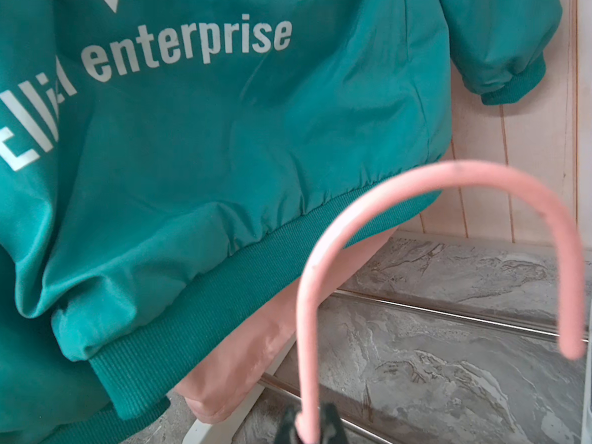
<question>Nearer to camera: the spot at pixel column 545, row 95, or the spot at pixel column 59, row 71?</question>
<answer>That's the spot at pixel column 59, row 71.</answer>
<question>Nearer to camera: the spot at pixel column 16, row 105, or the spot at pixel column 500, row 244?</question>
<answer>That's the spot at pixel column 16, row 105.</answer>
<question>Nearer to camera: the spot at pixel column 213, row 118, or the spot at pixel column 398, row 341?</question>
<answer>That's the spot at pixel column 213, row 118.</answer>
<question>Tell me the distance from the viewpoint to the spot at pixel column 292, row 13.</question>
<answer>Close to 21.5 cm.</answer>
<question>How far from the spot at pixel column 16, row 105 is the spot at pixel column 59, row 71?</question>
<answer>3.7 cm</answer>
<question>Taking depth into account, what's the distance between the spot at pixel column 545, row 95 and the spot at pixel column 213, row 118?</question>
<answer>37.9 cm or so.</answer>
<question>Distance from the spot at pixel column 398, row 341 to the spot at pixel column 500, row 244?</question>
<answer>It comes to 20.8 cm.</answer>
